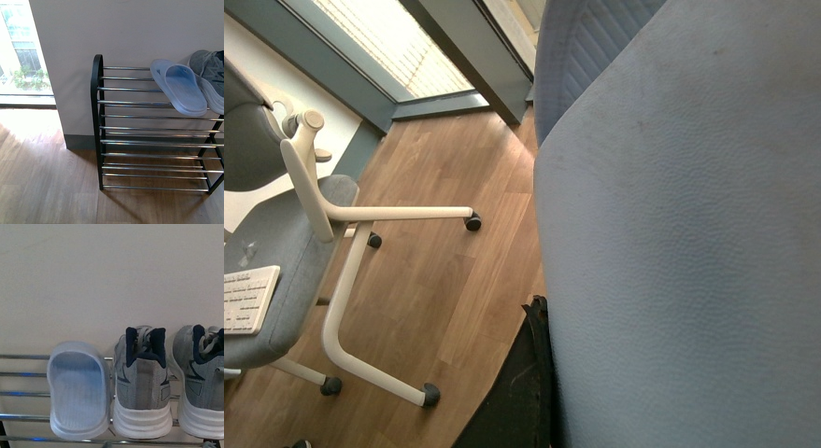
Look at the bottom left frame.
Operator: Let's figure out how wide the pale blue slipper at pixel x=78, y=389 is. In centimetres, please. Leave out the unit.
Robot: 8.7
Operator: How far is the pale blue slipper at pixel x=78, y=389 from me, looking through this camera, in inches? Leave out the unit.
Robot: 18.8
